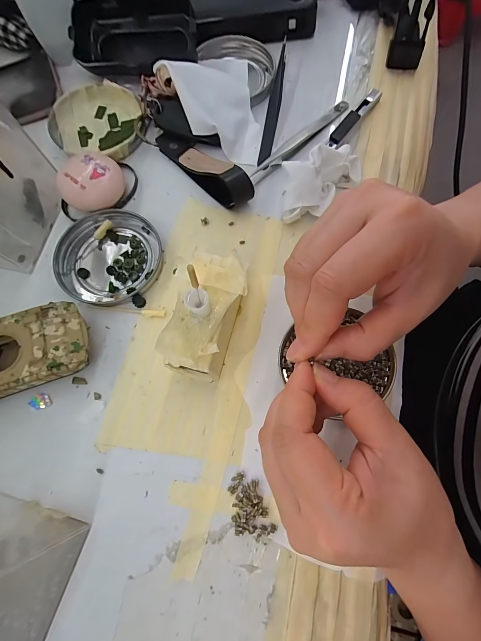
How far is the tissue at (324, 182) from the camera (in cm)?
23.6
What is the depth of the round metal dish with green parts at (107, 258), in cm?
23.1
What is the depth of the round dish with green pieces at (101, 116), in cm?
26.2
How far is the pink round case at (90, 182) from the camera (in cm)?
23.6
